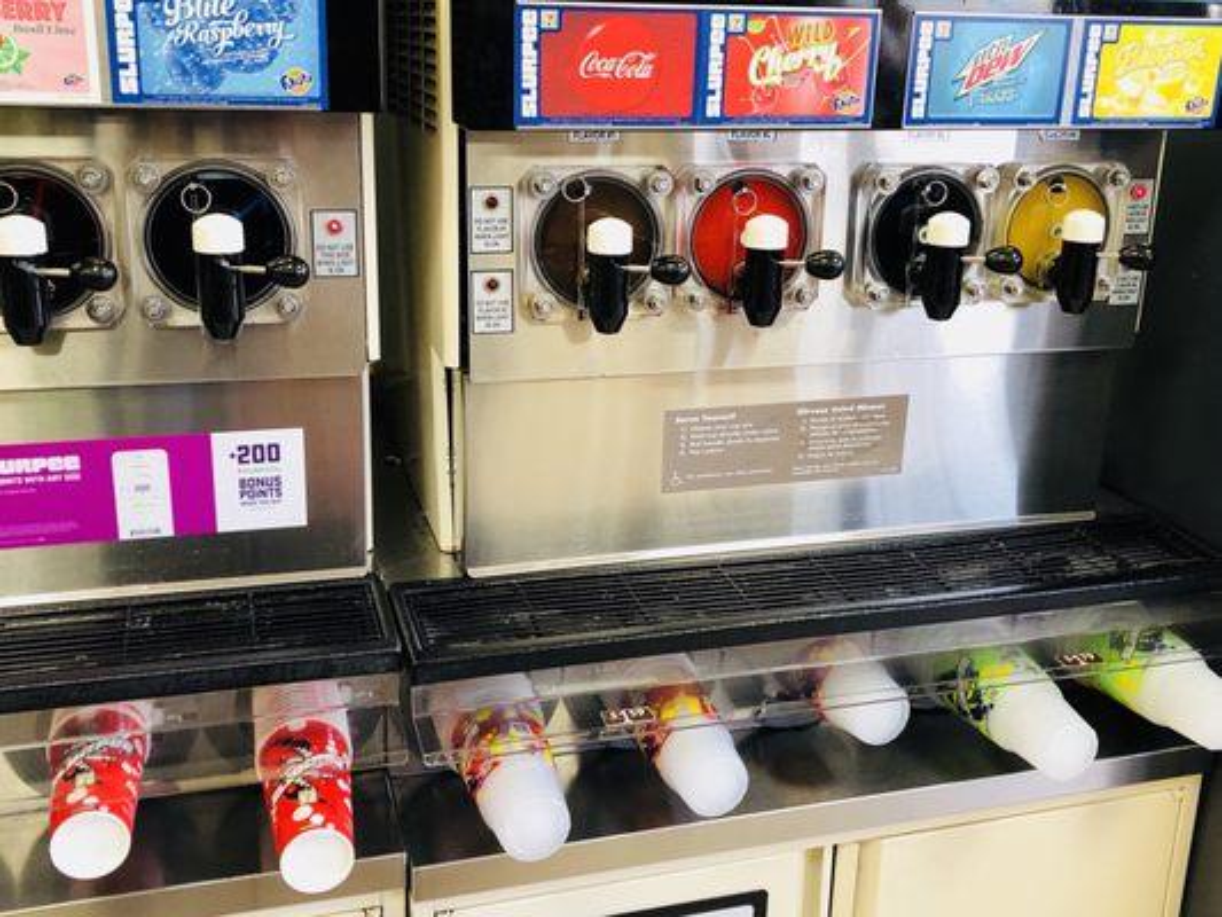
Seen from the camera, the sticker on machine at pixel 782,443 lies at a depth of 181 centimeters.
The estimated length of the stainless steel drip grate at pixel 792,592 is 71 centimeters.
At its longest, the sticker on machine at pixel 782,443 measures roughly 22 centimeters.
The 3D distance between the sticker on machine at pixel 782,443 and the stainless steel machine panel at pixel 831,228 comes to 20 centimeters.
In the real world, the longest dimension of the stainless steel machine panel at pixel 831,228 is about 58 centimeters.
